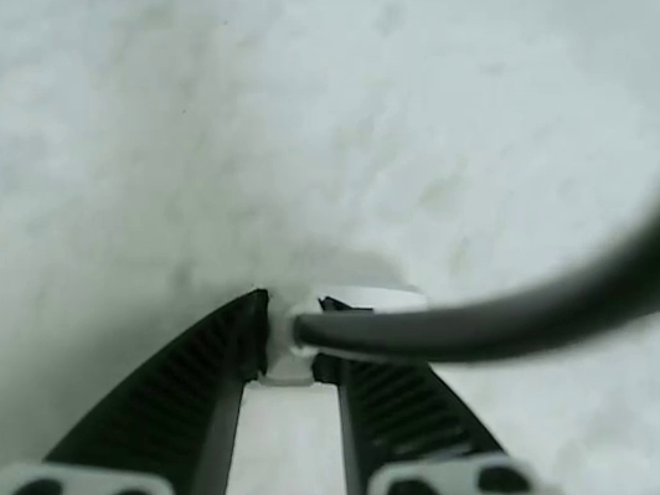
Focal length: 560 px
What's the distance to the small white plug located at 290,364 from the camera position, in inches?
5.0 inches

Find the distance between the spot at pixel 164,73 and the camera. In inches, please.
6.8 inches

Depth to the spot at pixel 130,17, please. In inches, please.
7.0 inches

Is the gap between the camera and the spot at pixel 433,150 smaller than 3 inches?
Nope

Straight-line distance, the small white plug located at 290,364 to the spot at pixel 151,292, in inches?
2.2 inches

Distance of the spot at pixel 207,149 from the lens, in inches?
6.7 inches

